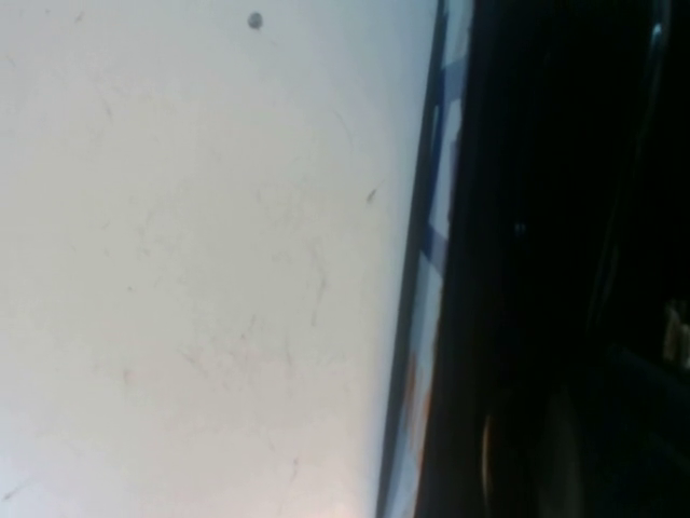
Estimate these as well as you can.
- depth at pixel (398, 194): 16 centimeters
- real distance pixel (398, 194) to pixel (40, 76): 9 centimeters
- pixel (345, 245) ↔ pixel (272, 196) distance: 2 centimeters
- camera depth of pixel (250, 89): 15 centimeters
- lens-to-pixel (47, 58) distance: 15 centimeters
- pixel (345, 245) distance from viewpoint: 16 centimeters
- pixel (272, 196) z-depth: 16 centimeters
